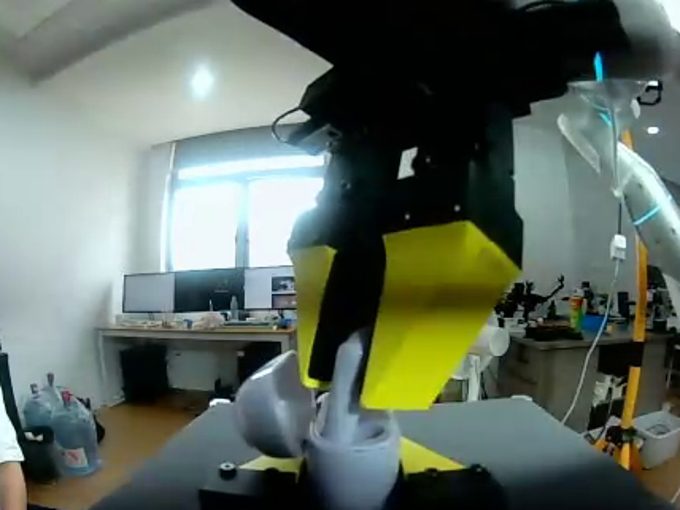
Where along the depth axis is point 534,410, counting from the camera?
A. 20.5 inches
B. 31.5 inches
A. 20.5 inches
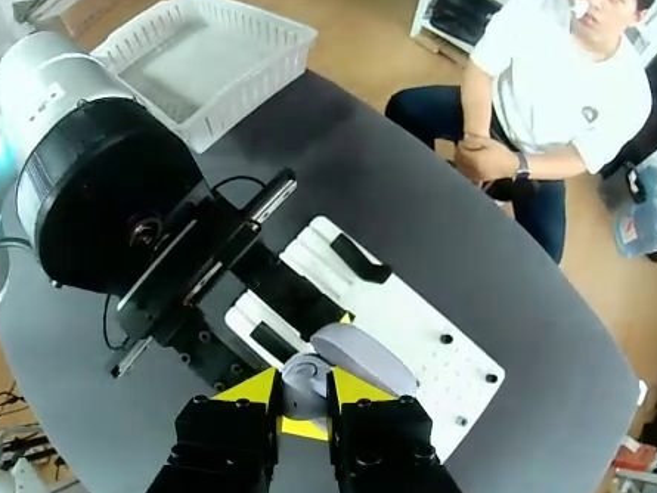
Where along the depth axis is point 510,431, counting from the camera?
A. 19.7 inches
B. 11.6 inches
B. 11.6 inches
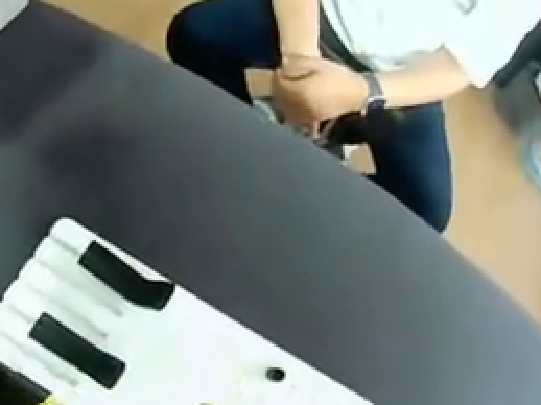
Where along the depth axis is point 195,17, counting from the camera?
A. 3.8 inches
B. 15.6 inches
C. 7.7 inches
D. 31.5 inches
D. 31.5 inches
